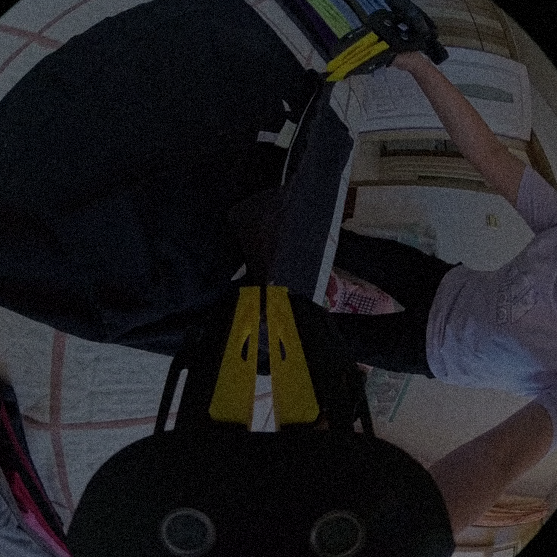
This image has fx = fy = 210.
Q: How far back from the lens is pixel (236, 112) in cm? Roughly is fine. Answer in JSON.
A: {"answer_cm": 21}
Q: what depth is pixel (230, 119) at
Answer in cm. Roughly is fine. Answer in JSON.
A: {"answer_cm": 21}
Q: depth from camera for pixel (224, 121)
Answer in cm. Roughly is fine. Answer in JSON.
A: {"answer_cm": 20}
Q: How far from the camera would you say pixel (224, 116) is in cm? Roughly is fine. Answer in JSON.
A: {"answer_cm": 20}
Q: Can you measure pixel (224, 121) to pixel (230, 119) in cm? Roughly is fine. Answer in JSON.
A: {"answer_cm": 1}
